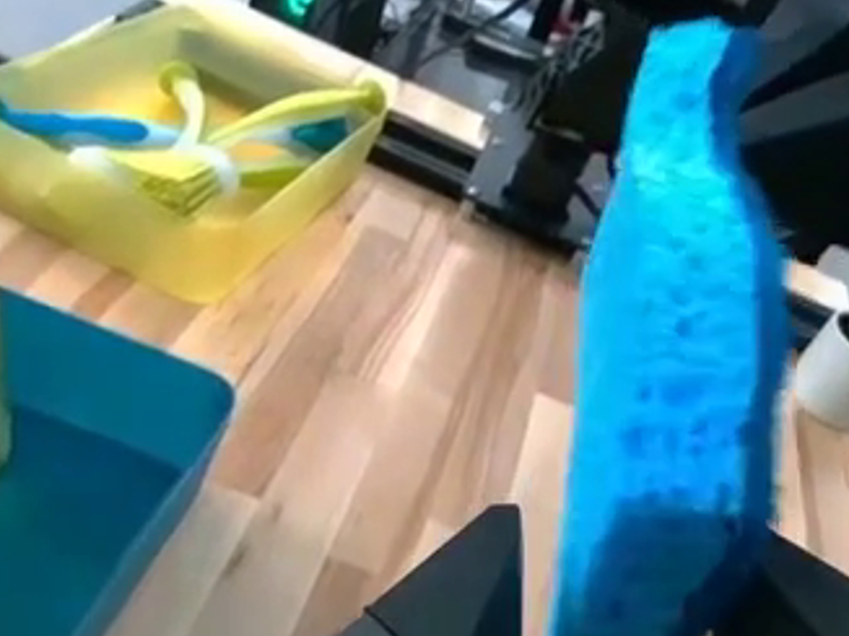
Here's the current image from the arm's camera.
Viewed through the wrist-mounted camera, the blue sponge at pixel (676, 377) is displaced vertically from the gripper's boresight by 3.0 cm up.
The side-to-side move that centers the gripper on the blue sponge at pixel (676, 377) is 0.2 cm to the right.
